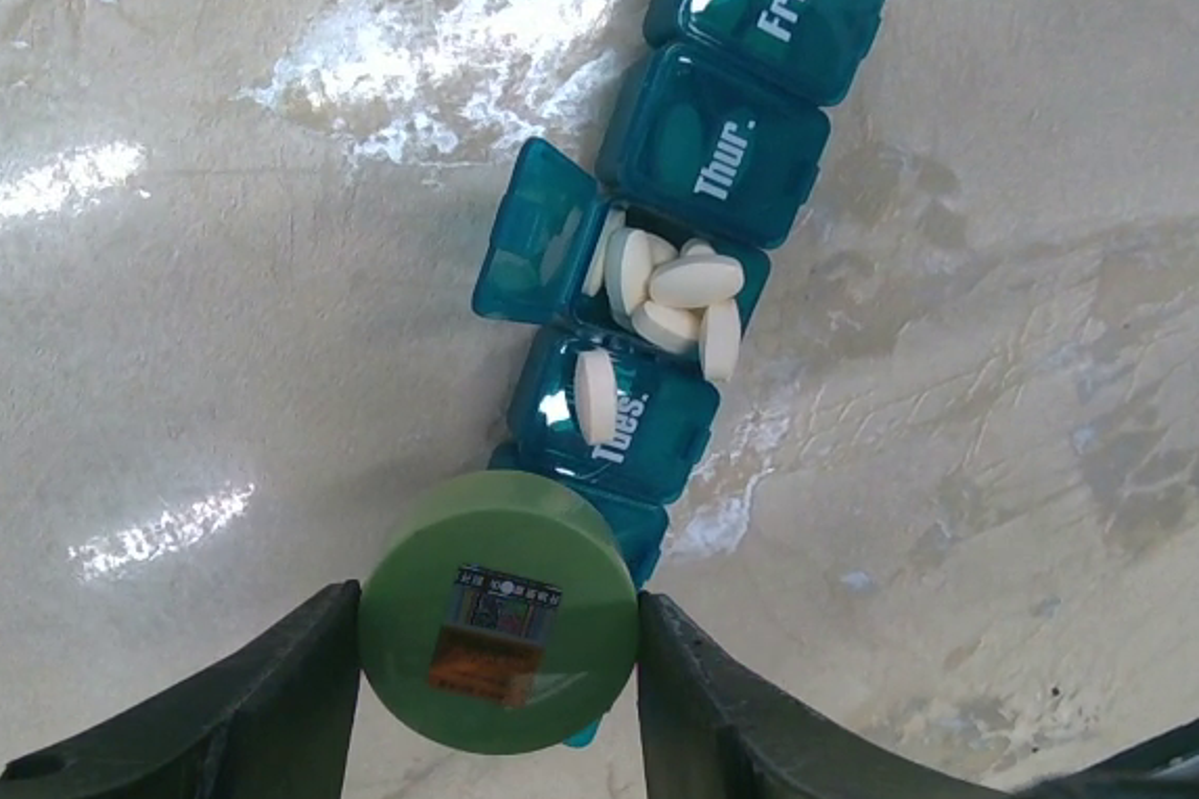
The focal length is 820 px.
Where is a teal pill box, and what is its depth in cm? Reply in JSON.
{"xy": [708, 143], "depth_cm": 15.5}
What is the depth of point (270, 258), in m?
0.167
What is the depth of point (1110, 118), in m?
0.197
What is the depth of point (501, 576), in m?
0.135
